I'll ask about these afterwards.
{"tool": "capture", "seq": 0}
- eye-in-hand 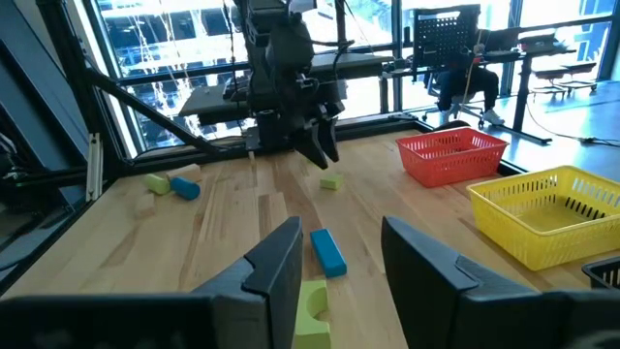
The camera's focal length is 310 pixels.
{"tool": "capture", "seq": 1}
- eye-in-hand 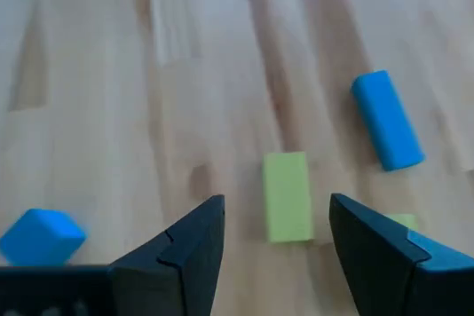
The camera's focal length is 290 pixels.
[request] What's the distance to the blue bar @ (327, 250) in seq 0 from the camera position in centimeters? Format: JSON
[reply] {"result_cm": 36.5}
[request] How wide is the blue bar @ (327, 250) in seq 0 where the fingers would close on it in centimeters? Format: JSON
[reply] {"result_cm": 2.7}
